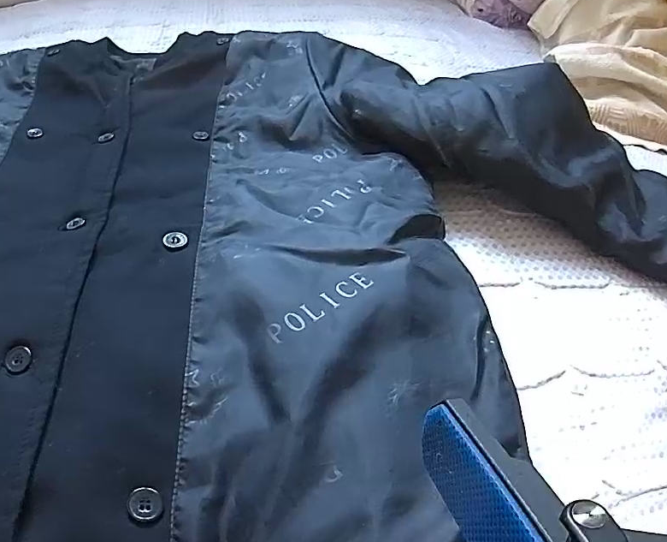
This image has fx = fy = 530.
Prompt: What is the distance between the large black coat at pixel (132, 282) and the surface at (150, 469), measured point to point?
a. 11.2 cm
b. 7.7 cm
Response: a

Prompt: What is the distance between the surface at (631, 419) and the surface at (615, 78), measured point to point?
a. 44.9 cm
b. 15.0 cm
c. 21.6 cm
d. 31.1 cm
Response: a

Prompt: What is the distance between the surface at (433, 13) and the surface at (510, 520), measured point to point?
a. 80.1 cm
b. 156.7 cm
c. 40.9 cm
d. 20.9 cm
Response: a

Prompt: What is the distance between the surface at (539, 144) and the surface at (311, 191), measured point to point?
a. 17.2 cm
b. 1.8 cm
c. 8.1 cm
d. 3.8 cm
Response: a

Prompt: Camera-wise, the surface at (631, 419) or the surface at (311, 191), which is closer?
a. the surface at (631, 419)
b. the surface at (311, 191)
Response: a

